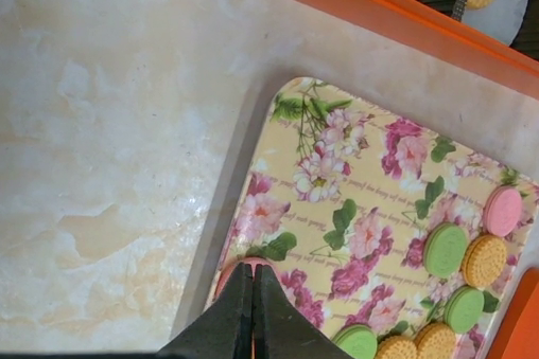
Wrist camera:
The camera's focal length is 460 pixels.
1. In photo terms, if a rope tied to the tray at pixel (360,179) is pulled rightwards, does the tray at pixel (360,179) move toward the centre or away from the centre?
away from the centre
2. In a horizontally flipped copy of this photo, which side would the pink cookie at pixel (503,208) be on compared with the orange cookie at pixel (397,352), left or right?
left
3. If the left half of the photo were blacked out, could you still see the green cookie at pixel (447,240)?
yes
